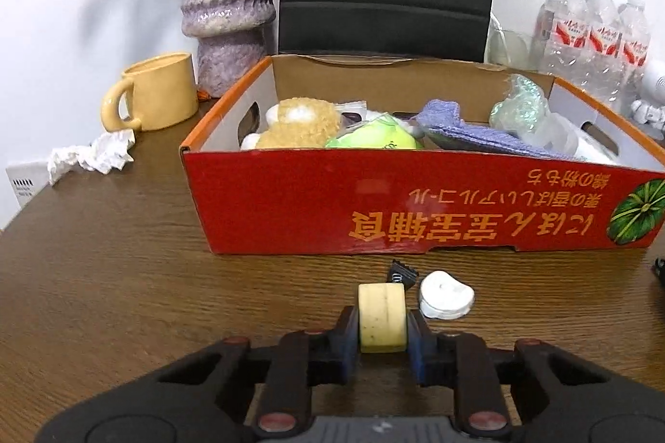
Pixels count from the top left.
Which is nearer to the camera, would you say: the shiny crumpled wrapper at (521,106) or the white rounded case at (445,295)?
white rounded case
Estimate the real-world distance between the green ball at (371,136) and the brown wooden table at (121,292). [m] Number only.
0.185
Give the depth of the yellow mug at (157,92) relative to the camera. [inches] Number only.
13.1
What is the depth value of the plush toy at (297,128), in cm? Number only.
22.6
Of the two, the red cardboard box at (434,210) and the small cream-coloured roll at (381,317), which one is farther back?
red cardboard box
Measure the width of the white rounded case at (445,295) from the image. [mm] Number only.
29
